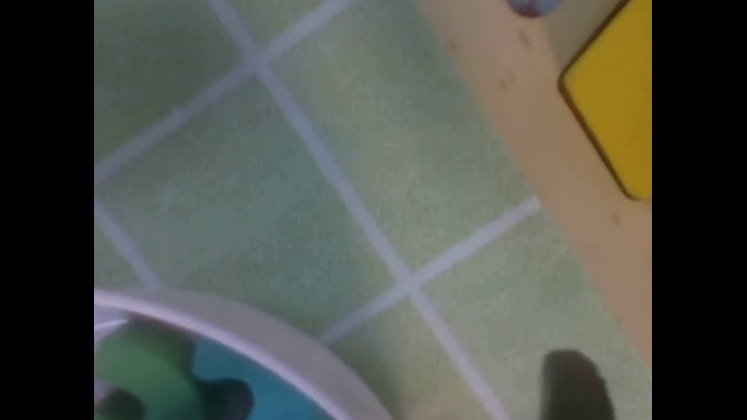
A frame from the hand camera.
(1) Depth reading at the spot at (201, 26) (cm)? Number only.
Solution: 16.2
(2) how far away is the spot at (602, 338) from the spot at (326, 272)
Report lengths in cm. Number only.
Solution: 5.3
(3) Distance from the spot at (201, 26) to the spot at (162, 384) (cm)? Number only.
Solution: 6.5
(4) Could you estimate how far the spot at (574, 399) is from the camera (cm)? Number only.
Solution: 9.6
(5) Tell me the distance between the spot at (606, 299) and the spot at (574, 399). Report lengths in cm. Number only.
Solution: 6.2
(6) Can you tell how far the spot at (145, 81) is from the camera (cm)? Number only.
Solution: 16.5
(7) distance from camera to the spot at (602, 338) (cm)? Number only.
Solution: 15.7
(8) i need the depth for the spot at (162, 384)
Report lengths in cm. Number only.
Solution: 15.6
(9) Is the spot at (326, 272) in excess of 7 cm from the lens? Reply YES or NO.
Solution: YES
